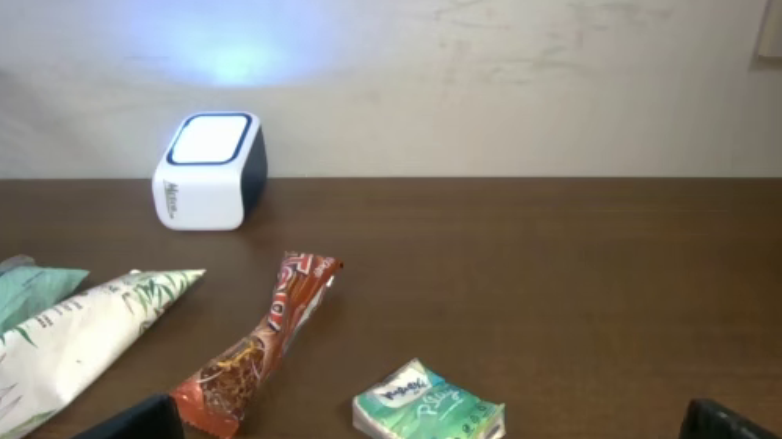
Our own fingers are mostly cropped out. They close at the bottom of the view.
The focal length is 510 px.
(1) does the gripper need to shift right to line up with the snack located at (215, 394)
Write 1 for yes and 0 for no.
Solution: 0
(2) Left/right offset of the teal packet located at (434, 425) with respect to the end effector, in centimetres?
Solution: Right 0.3 centimeters
(3) How far does the hand have to reach forward to get level with the teal packet located at (434, 425), in centimetres?
Solution: 13.2 centimeters
(4) Distance from the jaw tips to the snack located at (215, 394) along the approach axis, in centimetres?
Solution: 16.5 centimeters
